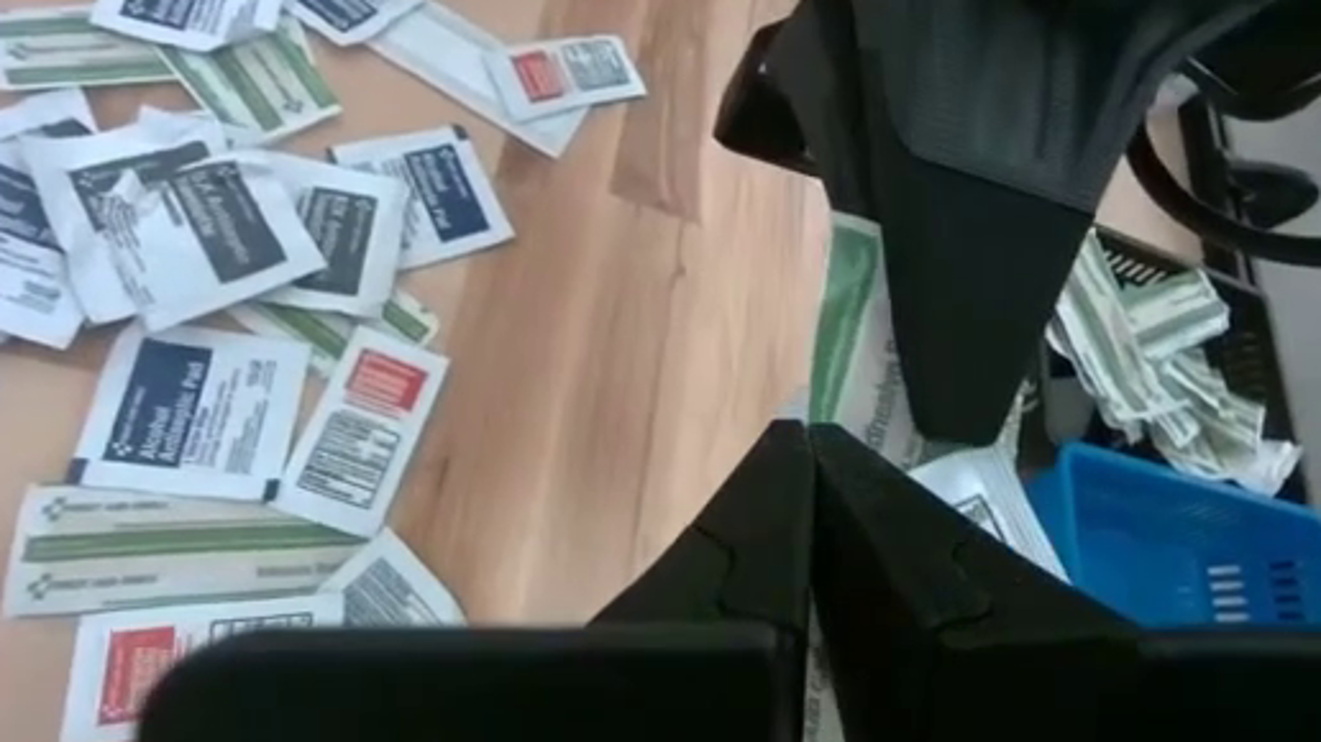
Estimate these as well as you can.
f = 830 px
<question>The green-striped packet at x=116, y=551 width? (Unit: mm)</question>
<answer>about 28 mm</answer>
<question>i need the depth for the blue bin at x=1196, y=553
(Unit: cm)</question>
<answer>about 38.8 cm</answer>
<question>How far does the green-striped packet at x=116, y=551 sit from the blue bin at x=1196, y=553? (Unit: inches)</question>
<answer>about 16.6 in</answer>
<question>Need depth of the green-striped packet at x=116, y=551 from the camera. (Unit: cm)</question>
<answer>about 22.1 cm</answer>
